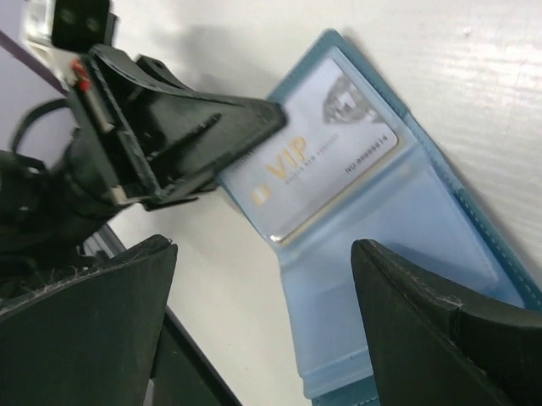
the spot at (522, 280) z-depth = 13.2 cm
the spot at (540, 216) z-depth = 12.9 cm
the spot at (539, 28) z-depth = 12.4 cm
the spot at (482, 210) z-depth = 14.3 cm
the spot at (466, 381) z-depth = 6.5 cm
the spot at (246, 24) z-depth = 23.6 cm
